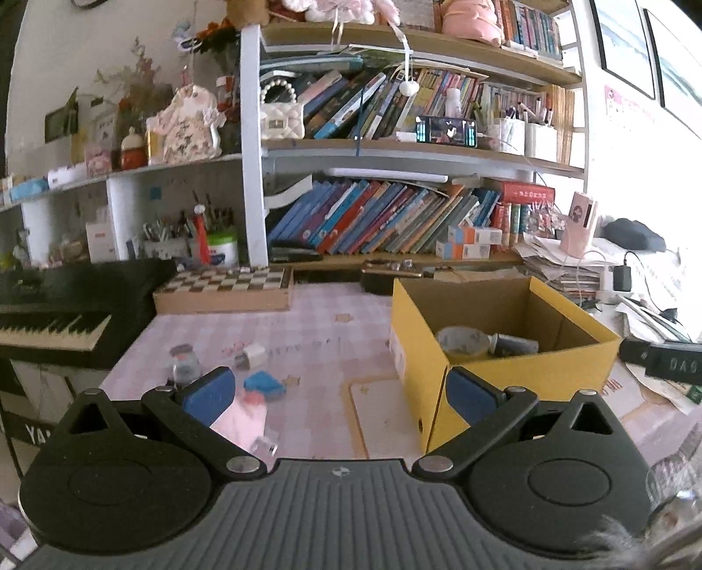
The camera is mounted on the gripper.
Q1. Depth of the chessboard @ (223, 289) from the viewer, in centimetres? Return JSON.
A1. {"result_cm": 61.4}

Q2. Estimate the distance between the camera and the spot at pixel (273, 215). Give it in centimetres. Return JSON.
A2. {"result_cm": 80.7}

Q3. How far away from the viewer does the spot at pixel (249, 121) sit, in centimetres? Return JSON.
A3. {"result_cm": 62.1}

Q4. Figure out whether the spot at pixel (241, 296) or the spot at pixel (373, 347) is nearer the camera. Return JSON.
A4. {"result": "spot at pixel (373, 347)"}

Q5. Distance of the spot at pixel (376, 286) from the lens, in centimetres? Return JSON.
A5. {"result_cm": 69.8}

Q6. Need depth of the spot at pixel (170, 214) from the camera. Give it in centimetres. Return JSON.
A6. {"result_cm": 92.7}

